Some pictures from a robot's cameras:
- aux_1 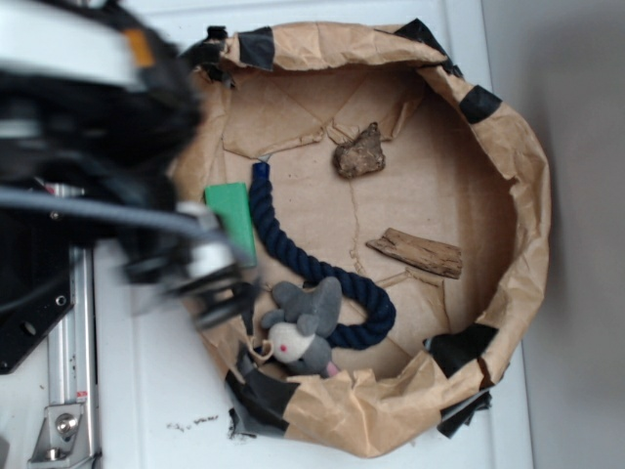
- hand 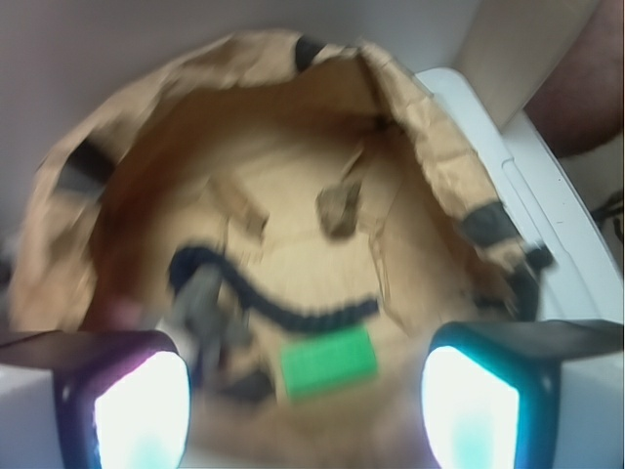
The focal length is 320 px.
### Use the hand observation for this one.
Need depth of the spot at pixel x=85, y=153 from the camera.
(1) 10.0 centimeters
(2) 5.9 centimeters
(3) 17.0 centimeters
3

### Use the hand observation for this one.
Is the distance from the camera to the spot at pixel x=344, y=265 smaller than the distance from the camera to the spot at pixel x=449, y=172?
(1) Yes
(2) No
2

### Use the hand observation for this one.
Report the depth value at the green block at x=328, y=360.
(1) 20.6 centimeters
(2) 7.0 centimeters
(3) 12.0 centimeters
1

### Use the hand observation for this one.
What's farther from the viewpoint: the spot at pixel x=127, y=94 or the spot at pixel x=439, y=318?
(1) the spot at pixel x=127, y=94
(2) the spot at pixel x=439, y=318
2

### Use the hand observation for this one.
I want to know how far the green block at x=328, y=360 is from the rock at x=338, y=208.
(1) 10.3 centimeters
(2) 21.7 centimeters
1

